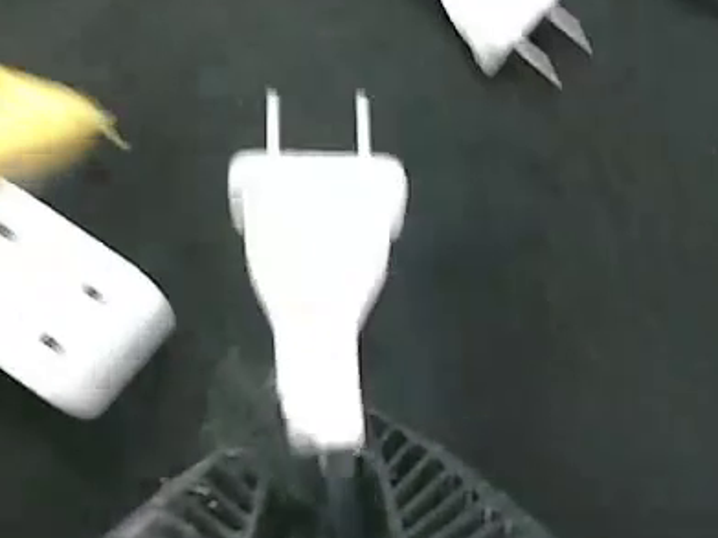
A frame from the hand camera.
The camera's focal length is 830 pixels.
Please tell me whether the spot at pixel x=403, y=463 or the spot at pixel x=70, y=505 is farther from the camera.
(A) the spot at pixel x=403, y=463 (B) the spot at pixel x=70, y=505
B
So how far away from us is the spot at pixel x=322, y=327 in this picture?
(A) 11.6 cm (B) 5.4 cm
A
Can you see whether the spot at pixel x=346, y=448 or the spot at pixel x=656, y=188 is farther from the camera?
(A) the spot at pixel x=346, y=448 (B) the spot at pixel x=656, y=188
B
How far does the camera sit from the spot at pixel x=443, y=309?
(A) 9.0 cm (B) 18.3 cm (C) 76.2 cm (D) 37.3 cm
B
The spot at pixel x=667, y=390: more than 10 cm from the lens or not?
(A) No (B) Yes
B
